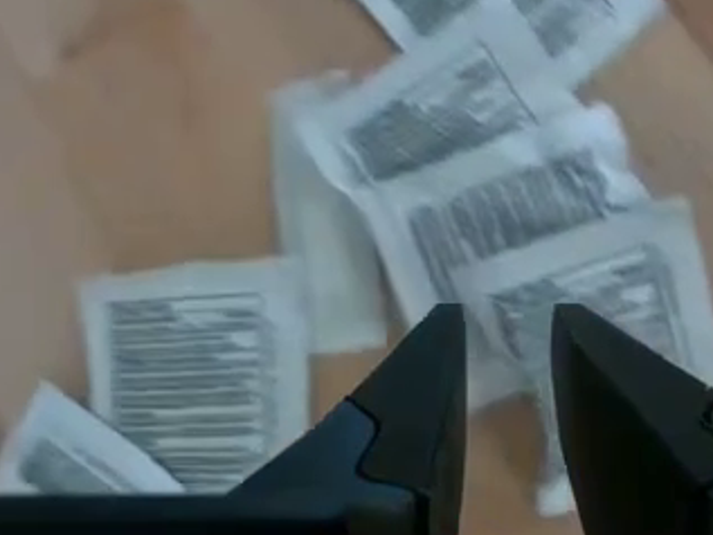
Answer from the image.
**Question:** Report the depth difference of the surface at (x=142, y=162) with respect to the surface at (x=558, y=387). Answer in cm. Just the number.
**Answer:** 7.4

**Question:** Is the surface at (x=151, y=82) or is the surface at (x=565, y=320) the farther one from the camera?
**Answer:** surface at (x=151, y=82)

**Question:** How far does the camera sit from the surface at (x=75, y=237) in cm? Just the number.
**Answer:** 17.9

**Question:** What distance separates the surface at (x=68, y=46) from the camera in cm? Just the number.
**Answer:** 18.3

**Question:** Depth to the surface at (x=268, y=70), please. Answer in cm. Just the number.
**Answer:** 16.9

**Question:** Please give distance of the surface at (x=151, y=82) from the surface at (x=68, y=46). Answer in cm. Just the number.
**Answer:** 2.4

**Question:** Measure the surface at (x=268, y=70) to the surface at (x=558, y=387), straight line. Answer in cm. Just the number.
**Answer:** 10.3

**Question:** How far is the surface at (x=142, y=162) located from the surface at (x=75, y=237) in cm? Just the number.
**Answer:** 2.3

